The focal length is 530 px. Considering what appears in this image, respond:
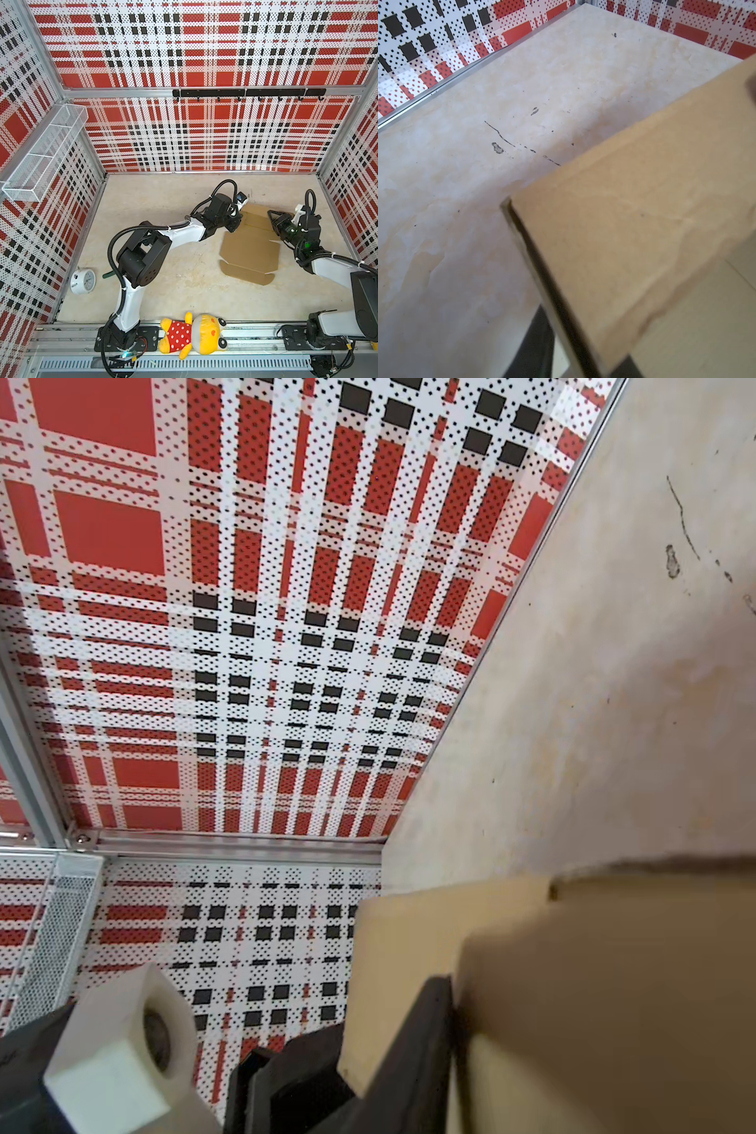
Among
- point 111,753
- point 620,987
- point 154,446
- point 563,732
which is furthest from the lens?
point 111,753

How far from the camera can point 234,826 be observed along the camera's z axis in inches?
37.38

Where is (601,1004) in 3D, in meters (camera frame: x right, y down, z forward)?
(0.031, 0.032, 0.071)

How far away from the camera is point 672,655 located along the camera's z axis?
249 mm

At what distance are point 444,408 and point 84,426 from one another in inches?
10.36

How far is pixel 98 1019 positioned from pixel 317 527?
423mm

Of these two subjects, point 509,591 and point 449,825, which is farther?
point 449,825

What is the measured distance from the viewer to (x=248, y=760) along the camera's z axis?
2.654 ft

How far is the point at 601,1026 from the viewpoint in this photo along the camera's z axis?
70 mm

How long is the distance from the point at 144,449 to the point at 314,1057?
0.432 metres

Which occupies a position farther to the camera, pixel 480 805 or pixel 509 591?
pixel 509 591

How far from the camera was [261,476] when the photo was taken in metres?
0.470

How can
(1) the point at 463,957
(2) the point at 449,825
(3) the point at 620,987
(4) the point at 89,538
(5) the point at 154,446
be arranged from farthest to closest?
1. (2) the point at 449,825
2. (4) the point at 89,538
3. (5) the point at 154,446
4. (1) the point at 463,957
5. (3) the point at 620,987

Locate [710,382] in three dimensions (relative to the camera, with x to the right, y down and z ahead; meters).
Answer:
(0.173, -0.185, 0.233)

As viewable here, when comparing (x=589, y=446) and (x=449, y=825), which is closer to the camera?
(x=589, y=446)

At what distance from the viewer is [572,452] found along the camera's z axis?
416mm

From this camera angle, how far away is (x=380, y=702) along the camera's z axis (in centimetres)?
71.2

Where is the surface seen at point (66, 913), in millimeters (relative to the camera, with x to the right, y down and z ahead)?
(-390, 189, 863)

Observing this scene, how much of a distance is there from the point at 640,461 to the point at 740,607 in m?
0.139

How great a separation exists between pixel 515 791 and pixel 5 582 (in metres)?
0.479

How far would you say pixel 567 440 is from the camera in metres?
0.413

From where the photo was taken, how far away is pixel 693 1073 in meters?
0.057

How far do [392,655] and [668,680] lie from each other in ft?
1.383
